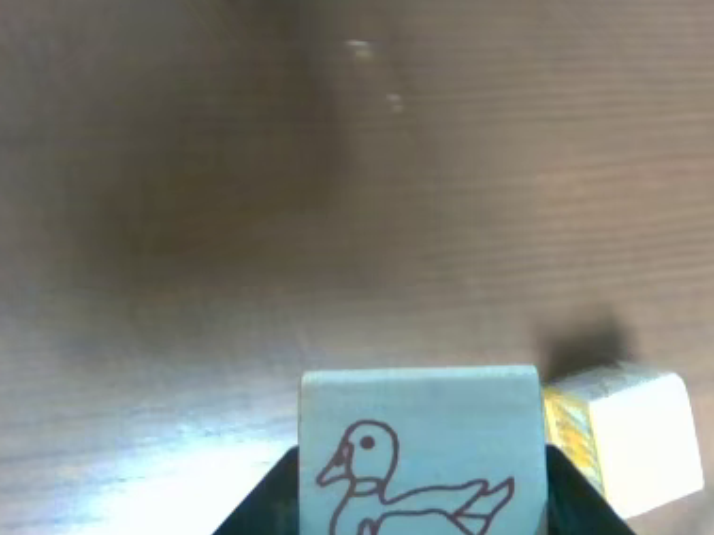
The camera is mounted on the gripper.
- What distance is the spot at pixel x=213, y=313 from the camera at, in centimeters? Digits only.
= 16.8
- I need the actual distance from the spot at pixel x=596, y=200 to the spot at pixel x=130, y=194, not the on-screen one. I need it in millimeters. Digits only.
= 138
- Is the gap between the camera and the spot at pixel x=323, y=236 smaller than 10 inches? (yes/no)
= Yes
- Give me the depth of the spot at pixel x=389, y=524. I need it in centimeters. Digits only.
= 7.0
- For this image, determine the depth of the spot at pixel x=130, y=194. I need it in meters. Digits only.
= 0.163
